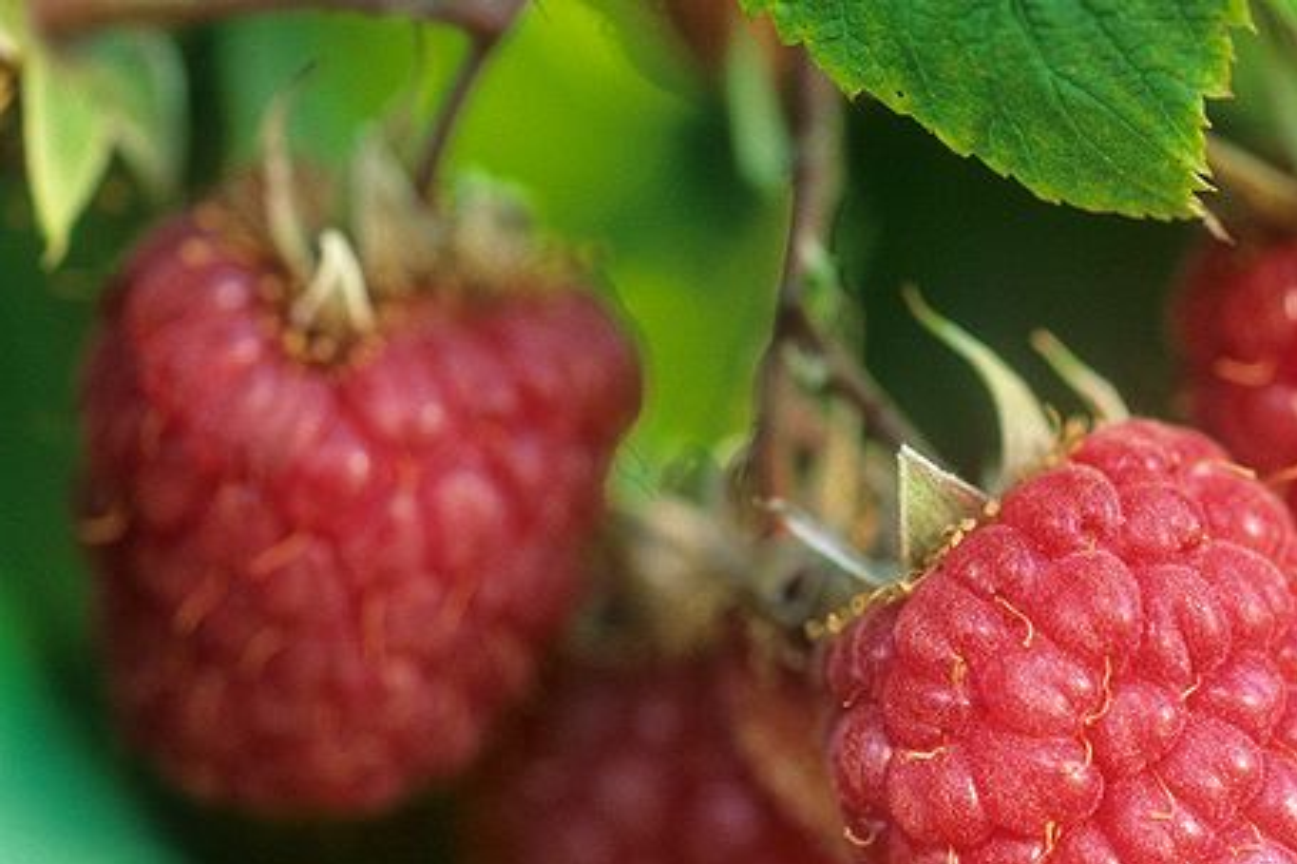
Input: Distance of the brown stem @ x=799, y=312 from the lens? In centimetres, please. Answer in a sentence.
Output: The brown stem @ x=799, y=312 lies at roughly 14.2 cm from the camera.
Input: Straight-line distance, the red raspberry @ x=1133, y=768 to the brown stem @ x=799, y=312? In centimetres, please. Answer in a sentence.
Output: The straight-line distance between the red raspberry @ x=1133, y=768 and the brown stem @ x=799, y=312 is 2.5 cm.
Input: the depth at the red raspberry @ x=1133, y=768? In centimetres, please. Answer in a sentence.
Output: The camera is separated from the red raspberry @ x=1133, y=768 by 12.7 cm.
